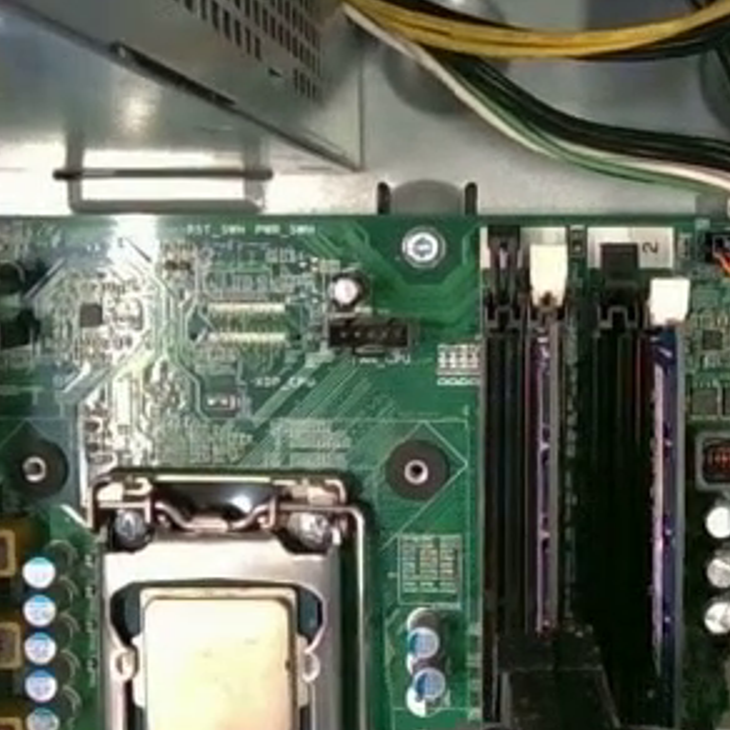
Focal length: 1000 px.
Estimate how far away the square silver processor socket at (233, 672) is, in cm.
19.4
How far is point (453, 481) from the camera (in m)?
0.191
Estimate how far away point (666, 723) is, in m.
0.178
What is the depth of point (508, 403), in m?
0.180
